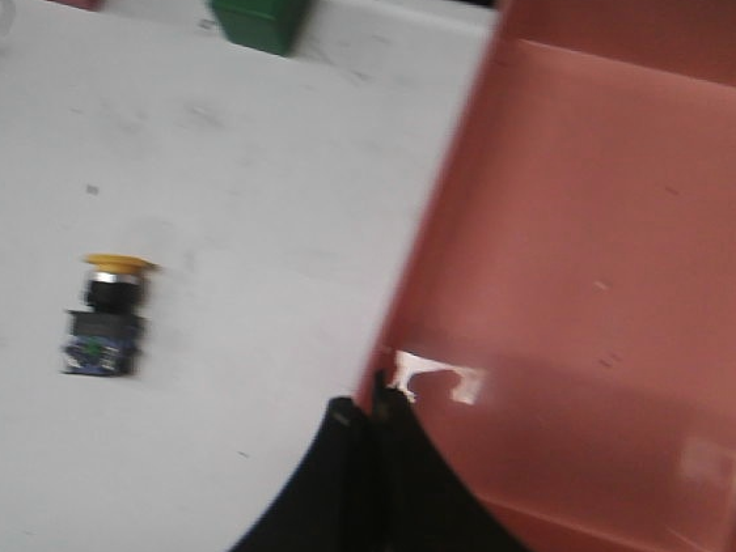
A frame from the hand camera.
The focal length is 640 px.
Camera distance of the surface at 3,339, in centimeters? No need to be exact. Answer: 43 cm.
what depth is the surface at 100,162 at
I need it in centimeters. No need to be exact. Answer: 45 cm.
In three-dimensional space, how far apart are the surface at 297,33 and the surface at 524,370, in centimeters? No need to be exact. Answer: 27 cm.
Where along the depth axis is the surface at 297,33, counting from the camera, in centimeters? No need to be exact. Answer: 45 cm.
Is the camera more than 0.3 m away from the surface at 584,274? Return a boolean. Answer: True
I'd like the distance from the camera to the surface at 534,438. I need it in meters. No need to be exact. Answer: 0.40 m.
